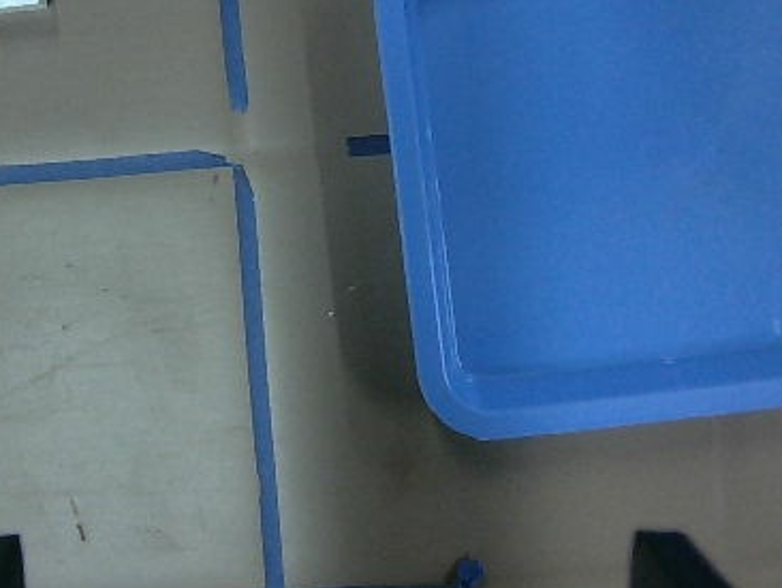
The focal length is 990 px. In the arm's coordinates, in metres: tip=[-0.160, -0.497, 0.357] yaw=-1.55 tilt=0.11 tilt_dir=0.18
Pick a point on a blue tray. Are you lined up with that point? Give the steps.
Blue tray: at (661, 82)
Going straight down, the gripper lands at: (298, 295)
Offset right in the picture ≈ 0.190 m
Offset up in the picture ≈ 0.108 m
Picture right, in the arm's axes = (cos(yaw), sin(yaw)) = (cos(-1.55), sin(-1.55)) = (0.021, -1.000)
Picture up, in the arm's axes = (-sin(yaw), cos(yaw)) = (1.000, 0.021)
Move = offset right × picture right + offset up × picture up = 0.190 × (0.021, -1.000) + 0.108 × (1.000, 0.021) = (0.112, -0.188) m
Target = tip + move = (-0.160, -0.497) + (0.112, -0.188) = (-0.048, -0.685) m
Length of the move = √(0.112² + (-0.188)²) = 0.219 m
Lined up (within 0.02 m)? 0.219 ≥ 0.02, so no
